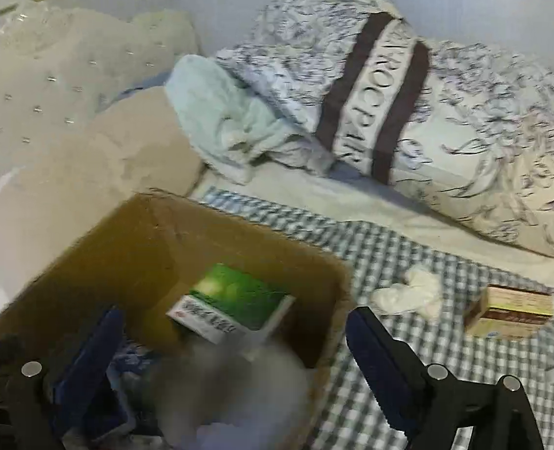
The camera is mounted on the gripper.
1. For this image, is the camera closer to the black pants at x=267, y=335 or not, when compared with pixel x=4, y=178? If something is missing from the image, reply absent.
absent
